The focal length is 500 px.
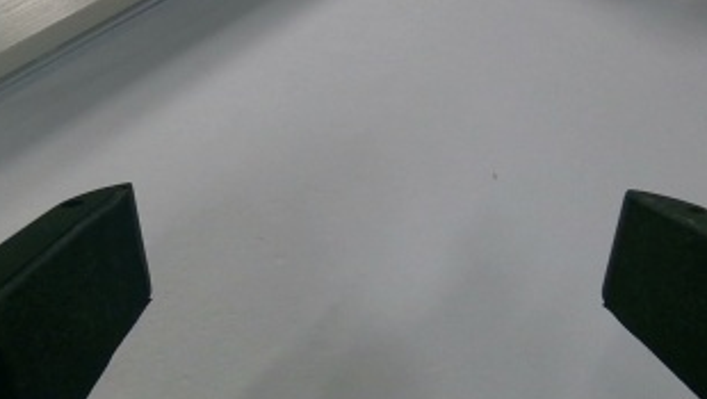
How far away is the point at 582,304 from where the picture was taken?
14.4cm

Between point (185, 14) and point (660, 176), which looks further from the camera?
point (185, 14)

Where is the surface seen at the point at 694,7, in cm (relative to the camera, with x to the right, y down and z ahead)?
(14.7, -8.3, 21.9)

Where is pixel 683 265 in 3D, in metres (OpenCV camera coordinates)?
(0.051, 0.010, 0.077)

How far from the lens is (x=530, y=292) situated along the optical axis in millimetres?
146

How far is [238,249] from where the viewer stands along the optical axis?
158 mm

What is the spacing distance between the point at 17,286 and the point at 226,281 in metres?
0.091

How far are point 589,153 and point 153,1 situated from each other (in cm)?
20.0

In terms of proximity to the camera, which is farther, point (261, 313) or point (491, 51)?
point (491, 51)

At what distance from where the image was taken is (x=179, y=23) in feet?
0.740

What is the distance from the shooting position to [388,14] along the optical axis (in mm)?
224

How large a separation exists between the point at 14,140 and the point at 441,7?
18.5cm

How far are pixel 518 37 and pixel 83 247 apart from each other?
192mm

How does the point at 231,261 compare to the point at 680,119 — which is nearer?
the point at 231,261

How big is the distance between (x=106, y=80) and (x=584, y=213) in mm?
192

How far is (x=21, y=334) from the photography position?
2.45 inches

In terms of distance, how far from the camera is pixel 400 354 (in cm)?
13.7

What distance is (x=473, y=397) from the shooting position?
0.129 m

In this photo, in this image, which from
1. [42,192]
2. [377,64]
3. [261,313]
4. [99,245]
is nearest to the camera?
[99,245]

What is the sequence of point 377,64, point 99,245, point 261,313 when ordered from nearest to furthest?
point 99,245
point 261,313
point 377,64

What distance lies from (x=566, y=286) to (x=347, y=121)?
9.5cm

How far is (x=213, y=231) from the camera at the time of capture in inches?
6.38

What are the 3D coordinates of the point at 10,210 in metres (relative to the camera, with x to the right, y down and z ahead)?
(-0.121, 0.004, 0.170)
